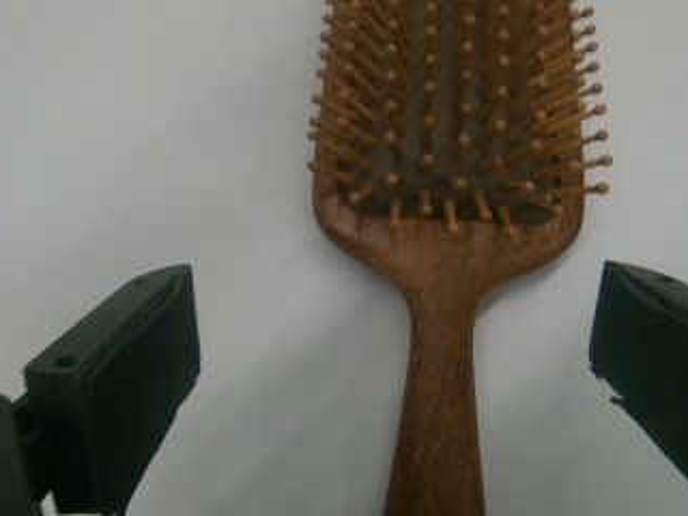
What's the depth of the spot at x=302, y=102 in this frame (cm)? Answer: 17.1
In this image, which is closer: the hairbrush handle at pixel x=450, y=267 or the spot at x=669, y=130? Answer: hairbrush handle at pixel x=450, y=267
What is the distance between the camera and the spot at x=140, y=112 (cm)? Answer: 17.2
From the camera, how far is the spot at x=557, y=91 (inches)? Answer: 5.3
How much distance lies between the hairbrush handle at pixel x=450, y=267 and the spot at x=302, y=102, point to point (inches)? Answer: 3.3
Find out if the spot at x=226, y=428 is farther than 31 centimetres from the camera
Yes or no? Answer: No.
